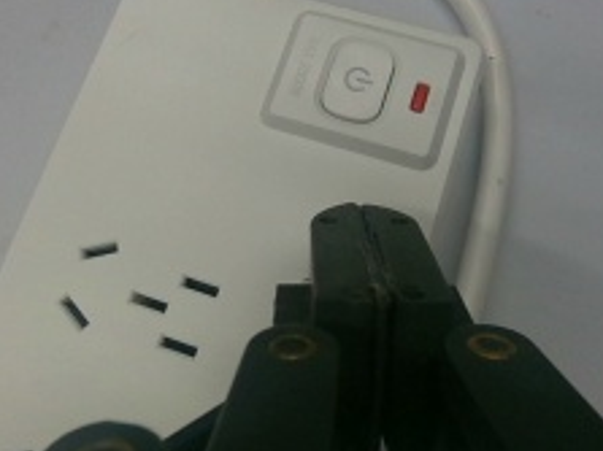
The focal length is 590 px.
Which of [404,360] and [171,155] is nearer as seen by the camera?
[404,360]

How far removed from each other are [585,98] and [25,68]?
0.15 metres

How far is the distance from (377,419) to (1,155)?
129 millimetres

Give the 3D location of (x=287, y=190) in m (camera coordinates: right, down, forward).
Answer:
(-0.003, -0.007, 0.123)

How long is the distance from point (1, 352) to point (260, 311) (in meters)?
0.05

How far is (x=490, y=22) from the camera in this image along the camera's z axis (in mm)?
149

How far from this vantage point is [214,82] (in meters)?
0.13

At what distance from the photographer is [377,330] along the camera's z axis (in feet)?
0.25

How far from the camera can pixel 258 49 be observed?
131 millimetres

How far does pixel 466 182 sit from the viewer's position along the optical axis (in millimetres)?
142

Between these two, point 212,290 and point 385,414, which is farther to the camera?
point 212,290

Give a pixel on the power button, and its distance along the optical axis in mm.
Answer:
[355, 82], 125 mm

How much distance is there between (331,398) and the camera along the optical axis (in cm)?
6.3

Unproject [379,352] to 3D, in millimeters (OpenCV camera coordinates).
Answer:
(10, 16, 76)

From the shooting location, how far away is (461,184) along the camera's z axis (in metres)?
0.14

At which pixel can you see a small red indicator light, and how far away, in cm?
(420, 98), 12.3 cm

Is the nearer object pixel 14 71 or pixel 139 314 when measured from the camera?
pixel 139 314

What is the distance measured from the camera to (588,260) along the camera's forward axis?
13.9cm

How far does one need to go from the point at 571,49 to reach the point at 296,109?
7.8 centimetres
